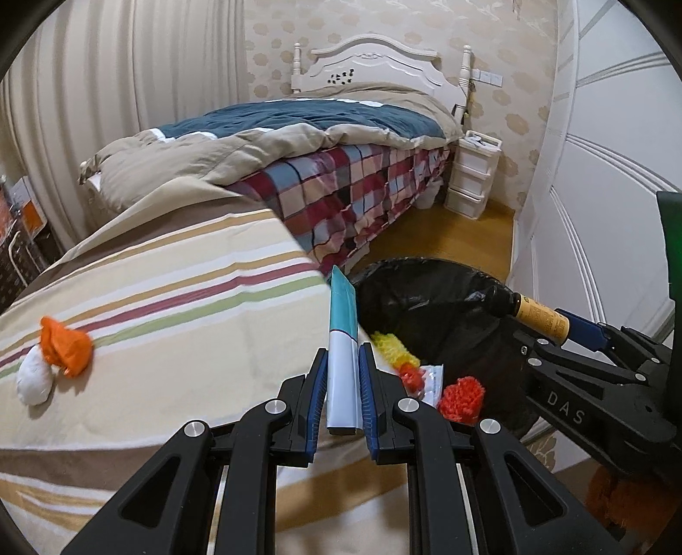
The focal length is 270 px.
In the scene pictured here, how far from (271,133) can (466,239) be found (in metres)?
1.36

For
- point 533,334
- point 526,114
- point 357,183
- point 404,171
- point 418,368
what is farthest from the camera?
point 526,114

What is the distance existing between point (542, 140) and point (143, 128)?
278.9 cm

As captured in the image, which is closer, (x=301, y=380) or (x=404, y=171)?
(x=301, y=380)

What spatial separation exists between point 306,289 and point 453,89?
6.679 ft

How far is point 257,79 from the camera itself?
1.95 meters

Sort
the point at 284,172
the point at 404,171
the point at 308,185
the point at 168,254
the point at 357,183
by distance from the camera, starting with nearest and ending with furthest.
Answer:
the point at 168,254
the point at 284,172
the point at 308,185
the point at 357,183
the point at 404,171

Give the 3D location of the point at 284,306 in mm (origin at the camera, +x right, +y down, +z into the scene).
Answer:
(-42, 21, 194)

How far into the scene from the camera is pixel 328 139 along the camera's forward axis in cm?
59.0

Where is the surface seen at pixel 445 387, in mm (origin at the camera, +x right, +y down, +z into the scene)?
(147, 153, 334)

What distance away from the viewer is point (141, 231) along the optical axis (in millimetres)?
268

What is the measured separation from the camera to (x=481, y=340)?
1.091 feet

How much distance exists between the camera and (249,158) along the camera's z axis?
0.43 m

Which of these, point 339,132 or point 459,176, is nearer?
point 339,132

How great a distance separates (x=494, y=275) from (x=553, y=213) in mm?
576

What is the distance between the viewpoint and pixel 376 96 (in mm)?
1478

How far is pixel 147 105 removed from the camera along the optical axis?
1188 mm

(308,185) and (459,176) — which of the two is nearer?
(308,185)

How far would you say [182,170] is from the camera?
35.0 cm

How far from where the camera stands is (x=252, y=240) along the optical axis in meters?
0.26

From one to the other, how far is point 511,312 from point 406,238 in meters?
1.33

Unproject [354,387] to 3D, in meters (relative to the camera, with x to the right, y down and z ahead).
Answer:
(0.005, 0.041, 0.093)

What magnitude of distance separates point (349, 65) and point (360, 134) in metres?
1.77
